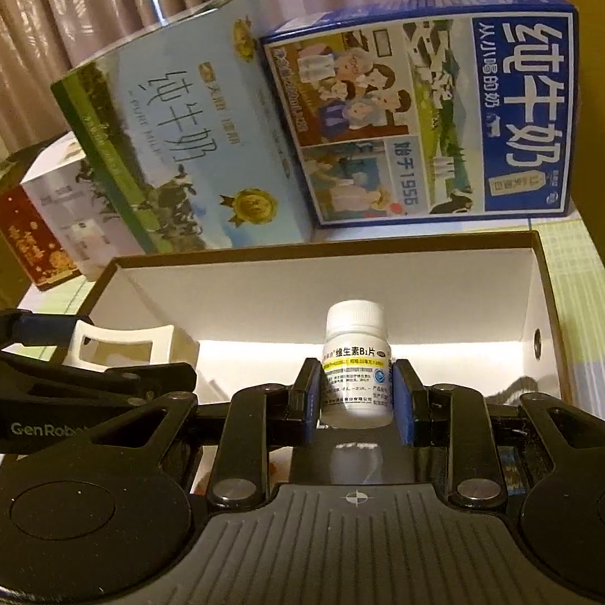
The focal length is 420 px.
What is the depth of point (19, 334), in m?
0.175
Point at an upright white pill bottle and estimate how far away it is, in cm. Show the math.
Pixel: (356, 363)
Edges: (355, 299), (357, 428)
Size in the image = √((357 - 355)² + (428 - 299)²) = 129 px
Actual size ≈ 4.5 cm
Depth = focal length × actual size / size in the image = 420 × 4.5 / 129 = 14.7 cm
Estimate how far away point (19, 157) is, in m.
1.121
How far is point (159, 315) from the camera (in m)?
0.376
